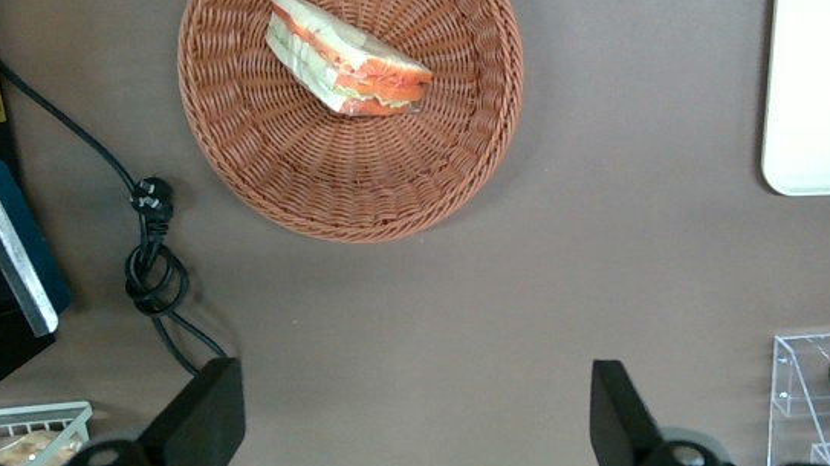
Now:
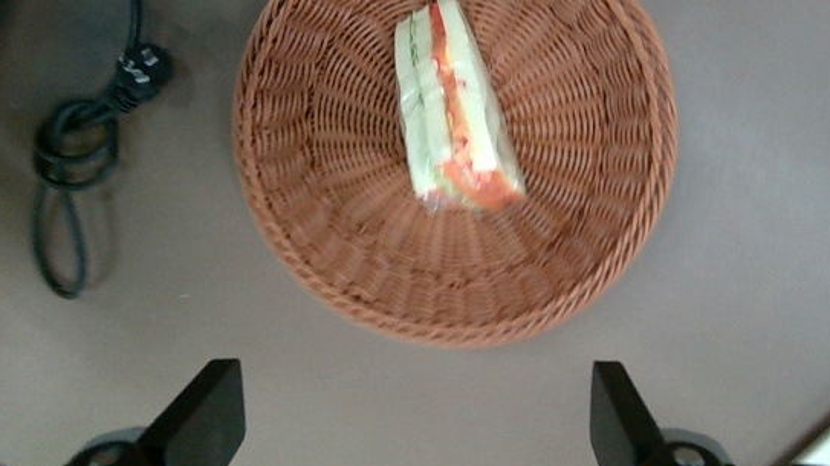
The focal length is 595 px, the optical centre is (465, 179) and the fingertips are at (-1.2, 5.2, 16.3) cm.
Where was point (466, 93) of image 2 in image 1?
[322, 34]
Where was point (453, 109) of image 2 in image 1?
[320, 48]
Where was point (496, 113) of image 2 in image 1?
[360, 35]
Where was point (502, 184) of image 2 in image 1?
[385, 67]
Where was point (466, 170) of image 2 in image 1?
[353, 74]
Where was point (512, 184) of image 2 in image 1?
[398, 64]
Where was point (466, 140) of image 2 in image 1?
[338, 57]
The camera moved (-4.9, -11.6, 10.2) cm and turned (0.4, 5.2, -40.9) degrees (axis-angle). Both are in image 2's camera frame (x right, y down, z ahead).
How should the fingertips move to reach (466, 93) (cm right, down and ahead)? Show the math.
In image 1: (322, 34)
Lens distortion: small
Without the rotation = (322, 34) rotated by (-0.4, -5.2, 40.9) degrees = (400, -42)
Disparity in y = -42 - 93 = -135 px
Pixels from centre = -42 - 179 = -221 px
Depth = (focal length * move down - pixels from centre * move ahead) / disparity = (595 * (-11.6) - (-221) * 10.2) / (-135) = (-6902 - (-2254.2)) / (-135) = -4647.8 / (-135) = 34.4 cm
Right of the camera = (x - centre x) * depth / focal length = (466 - 465) * 34.4 / 595 = 0.1 cm
Down from the camera = (y - centre y) * depth / focal length = (93 - 179) * 34.4 / 595 = -5.0 cm
From the fingertips = (right, down, depth) - fingertips = (0.1, -5.0, 34.4) - (-1.2, 5.2, 16.3) = (1.3, -10.2, 18.1) cm
Between the fingers? no
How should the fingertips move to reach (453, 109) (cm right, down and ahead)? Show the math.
In image 1: (320, 48)
Lens distortion: small
Without the rotation = (320, 48) rotated by (-0.4, -5.2, 40.9) degrees = (390, -33)
Disparity in y = -33 - 109 = -142 px
Pixels from centre = -33 - 179 = -212 px
Depth = (focal length * move down - pixels from centre * move ahead) / disparity = (595 * (-11.6) - (-212) * 10.2) / (-142) = (-6902 - (-2162.4)) / (-142) = -4739.6 / (-142) = 33.4 cm
Right of the camera = (x - centre x) * depth / focal length = (453 - 465) * 33.4 / 595 = -0.7 cm
Down from the camera = (y - centre y) * depth / focal length = (109 - 179) * 33.4 / 595 = -3.9 cm
From the fingertips = (right, down, depth) - fingertips = (-0.7, -3.9, 33.4) - (-1.2, 5.2, 16.3) = (0.5, -9.1, 17.1) cm
Between the fingers? no
